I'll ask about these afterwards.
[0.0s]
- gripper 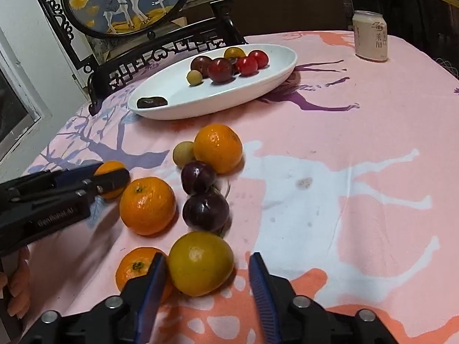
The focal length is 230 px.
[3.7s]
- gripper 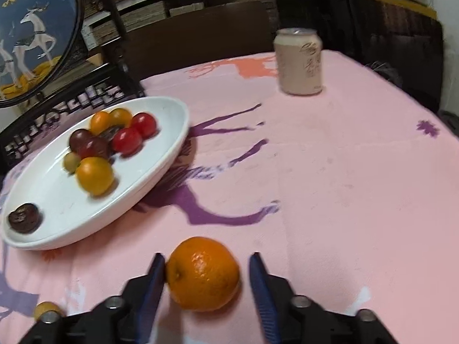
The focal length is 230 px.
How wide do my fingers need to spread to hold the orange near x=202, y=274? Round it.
4 cm

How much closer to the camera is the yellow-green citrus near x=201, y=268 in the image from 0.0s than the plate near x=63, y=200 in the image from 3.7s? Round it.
11 cm

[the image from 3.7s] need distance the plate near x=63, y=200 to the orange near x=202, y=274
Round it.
20 cm

